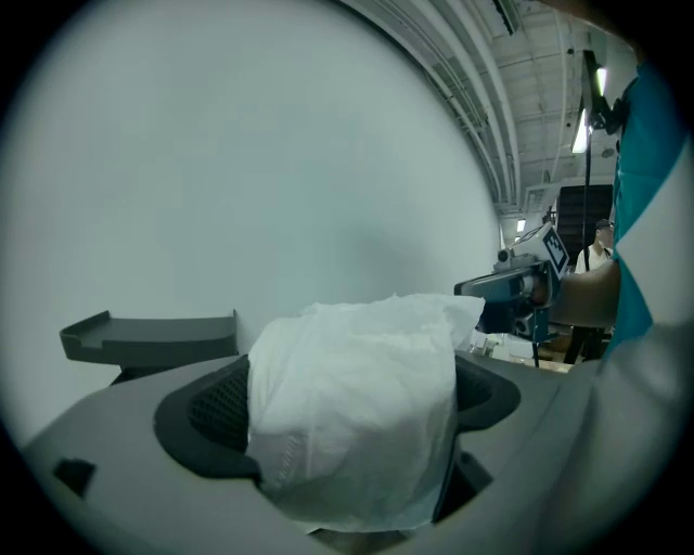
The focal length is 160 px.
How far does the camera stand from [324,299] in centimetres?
25.5

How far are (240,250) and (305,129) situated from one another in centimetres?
22.9

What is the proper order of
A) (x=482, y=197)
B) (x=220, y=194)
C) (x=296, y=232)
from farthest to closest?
1. (x=482, y=197)
2. (x=296, y=232)
3. (x=220, y=194)

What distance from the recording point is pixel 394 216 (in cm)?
36.3

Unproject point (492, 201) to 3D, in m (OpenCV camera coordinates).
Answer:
(2.403, -1.248, 2.018)

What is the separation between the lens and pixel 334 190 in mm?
259

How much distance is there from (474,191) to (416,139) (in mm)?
1016

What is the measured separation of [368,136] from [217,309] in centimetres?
44.2

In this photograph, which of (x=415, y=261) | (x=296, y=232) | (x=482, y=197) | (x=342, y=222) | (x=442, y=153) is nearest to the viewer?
(x=296, y=232)

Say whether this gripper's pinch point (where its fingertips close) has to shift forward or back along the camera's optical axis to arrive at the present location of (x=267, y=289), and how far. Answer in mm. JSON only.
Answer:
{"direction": "forward", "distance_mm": 91}

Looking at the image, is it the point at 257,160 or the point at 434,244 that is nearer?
the point at 257,160

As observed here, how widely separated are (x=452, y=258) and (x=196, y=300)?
0.799 m

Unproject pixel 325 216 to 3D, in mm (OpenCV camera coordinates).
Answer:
(-33, -97, 252)

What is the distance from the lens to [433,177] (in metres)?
0.521

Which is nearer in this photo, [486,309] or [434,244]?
[486,309]

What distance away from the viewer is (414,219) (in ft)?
1.388

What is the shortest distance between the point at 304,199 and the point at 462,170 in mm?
1199

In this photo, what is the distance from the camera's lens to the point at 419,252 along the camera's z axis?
43.7 centimetres

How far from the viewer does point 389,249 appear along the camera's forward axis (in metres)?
0.353

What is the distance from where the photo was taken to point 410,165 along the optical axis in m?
0.418

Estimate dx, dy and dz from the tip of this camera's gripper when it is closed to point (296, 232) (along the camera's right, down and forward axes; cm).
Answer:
(-7.9, -11.7, 11.3)

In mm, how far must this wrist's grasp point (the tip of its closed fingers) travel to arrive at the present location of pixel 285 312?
141

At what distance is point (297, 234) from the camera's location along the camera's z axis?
22.4 centimetres

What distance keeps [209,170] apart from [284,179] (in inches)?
3.97

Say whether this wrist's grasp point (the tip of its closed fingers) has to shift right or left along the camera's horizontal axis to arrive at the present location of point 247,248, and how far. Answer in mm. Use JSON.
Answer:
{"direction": "left", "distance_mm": 130}

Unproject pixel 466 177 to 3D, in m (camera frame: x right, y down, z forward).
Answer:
(0.870, -0.723, 0.921)
